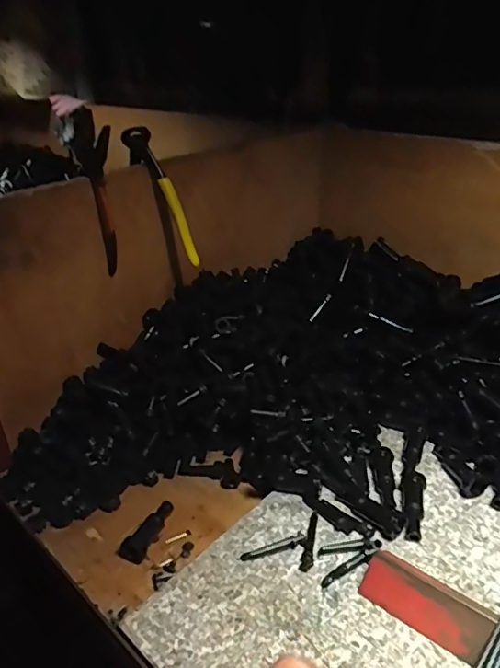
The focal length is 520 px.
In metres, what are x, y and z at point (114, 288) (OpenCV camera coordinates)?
(-0.162, -0.054, 0.627)

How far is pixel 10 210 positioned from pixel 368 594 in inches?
18.25

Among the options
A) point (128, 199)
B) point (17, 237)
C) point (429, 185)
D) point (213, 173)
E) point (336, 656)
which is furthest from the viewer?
point (429, 185)

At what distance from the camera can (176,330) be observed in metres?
0.65

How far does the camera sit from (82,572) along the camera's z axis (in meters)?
0.48

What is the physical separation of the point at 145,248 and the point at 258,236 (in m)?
0.22

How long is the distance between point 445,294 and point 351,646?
1.513ft

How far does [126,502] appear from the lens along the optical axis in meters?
0.55

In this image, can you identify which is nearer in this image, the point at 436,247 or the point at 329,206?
the point at 436,247

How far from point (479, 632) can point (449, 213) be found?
531 mm

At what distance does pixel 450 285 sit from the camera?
719 mm

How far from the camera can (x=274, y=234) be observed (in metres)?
0.82

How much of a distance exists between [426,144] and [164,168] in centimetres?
36.6

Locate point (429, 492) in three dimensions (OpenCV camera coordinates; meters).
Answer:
(0.178, 0.157, 0.520)

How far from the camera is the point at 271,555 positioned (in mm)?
461

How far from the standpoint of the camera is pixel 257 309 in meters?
0.67

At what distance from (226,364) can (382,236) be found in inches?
14.00

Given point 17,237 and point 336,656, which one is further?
point 17,237

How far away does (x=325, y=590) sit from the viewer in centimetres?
43.2

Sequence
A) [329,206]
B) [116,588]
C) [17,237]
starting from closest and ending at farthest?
[116,588]
[17,237]
[329,206]

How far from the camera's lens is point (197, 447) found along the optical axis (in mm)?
605

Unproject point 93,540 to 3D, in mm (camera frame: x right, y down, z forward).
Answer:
(-154, 203, 516)

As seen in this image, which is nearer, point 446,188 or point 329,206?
point 446,188
